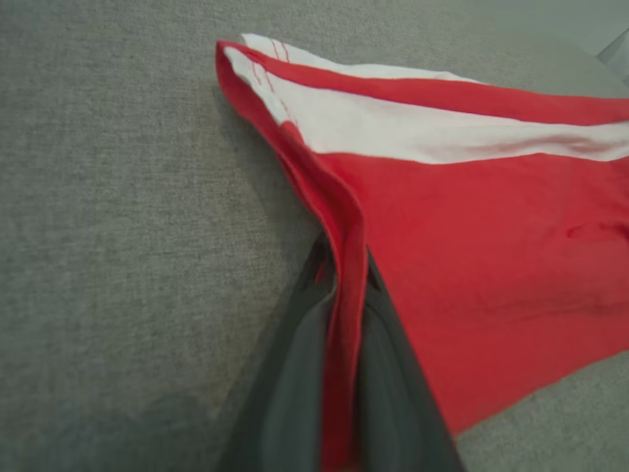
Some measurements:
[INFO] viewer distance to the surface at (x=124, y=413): 76 mm
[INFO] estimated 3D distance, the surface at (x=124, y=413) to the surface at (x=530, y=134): 225 mm
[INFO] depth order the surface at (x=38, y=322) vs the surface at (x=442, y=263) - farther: the surface at (x=442, y=263)
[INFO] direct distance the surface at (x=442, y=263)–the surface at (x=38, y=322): 125 mm
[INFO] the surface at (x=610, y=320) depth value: 148 mm
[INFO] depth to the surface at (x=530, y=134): 177 mm
